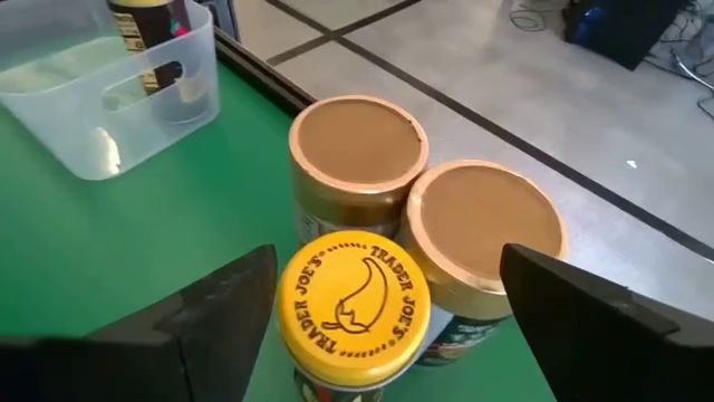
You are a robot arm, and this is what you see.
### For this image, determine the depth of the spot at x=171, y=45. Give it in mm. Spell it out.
two hundred thirty-eight millimetres

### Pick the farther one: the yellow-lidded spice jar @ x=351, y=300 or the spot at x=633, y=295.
the yellow-lidded spice jar @ x=351, y=300

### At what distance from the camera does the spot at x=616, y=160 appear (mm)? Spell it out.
one thousand five hundred ninety-three millimetres

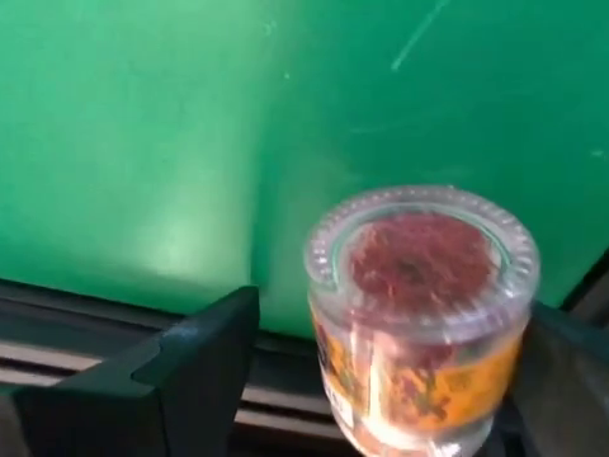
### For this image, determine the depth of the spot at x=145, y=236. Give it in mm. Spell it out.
one hundred ten millimetres

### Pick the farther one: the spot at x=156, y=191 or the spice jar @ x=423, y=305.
the spot at x=156, y=191

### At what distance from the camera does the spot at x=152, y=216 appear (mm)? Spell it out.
one hundred six millimetres

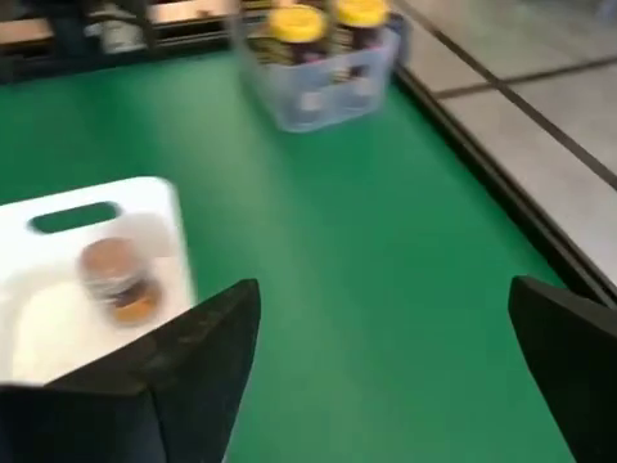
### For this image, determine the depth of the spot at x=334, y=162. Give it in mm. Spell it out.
four hundred twenty-four millimetres

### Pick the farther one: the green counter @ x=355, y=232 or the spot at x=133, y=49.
the spot at x=133, y=49

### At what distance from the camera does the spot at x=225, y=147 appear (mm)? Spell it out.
four hundred forty-six millimetres

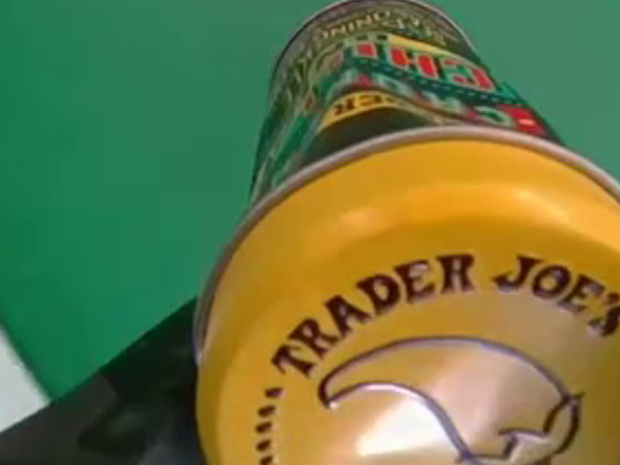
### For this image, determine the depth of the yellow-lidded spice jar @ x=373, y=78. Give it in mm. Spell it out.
ninety-three millimetres

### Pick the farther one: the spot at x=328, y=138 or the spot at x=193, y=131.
the spot at x=193, y=131

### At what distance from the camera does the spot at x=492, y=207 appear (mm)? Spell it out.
sixty-two millimetres

